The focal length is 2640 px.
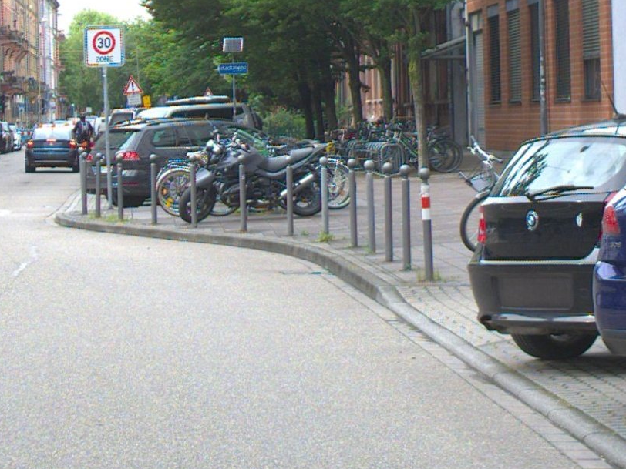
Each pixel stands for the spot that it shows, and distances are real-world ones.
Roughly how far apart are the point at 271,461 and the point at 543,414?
2.22 meters

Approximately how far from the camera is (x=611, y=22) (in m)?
52.7

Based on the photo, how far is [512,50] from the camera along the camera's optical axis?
68088mm

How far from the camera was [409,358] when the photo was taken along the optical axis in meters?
16.5

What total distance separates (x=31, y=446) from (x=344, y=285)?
39.9 ft

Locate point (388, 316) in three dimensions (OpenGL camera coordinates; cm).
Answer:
(56, -61, -1986)

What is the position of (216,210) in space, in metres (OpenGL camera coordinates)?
(-1.26, 0.31, -34.43)

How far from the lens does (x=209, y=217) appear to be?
116 ft

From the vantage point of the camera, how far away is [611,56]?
5344 cm

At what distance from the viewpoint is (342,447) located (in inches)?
472

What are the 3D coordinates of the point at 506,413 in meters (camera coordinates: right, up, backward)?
(0.97, -0.89, -13.35)

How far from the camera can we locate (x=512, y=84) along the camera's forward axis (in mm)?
68084

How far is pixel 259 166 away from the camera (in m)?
35.4

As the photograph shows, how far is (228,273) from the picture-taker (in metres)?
25.9
